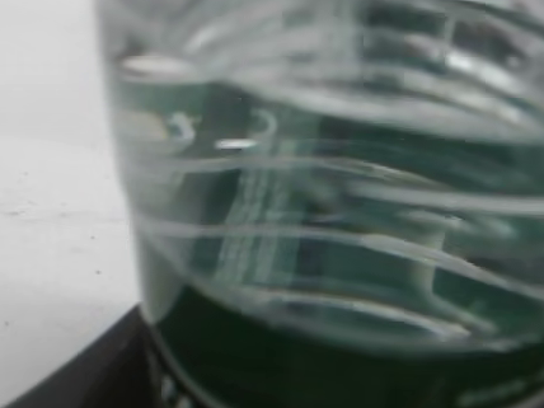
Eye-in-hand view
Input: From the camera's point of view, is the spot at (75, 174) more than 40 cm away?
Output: no
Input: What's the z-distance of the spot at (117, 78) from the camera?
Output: 25.9 cm
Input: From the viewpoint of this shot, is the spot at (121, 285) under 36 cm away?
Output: yes
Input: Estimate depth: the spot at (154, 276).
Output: 18.1 cm
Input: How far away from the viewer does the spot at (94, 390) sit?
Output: 8.9 cm
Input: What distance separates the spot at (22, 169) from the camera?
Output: 21.5 cm
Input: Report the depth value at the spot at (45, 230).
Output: 19.2 cm
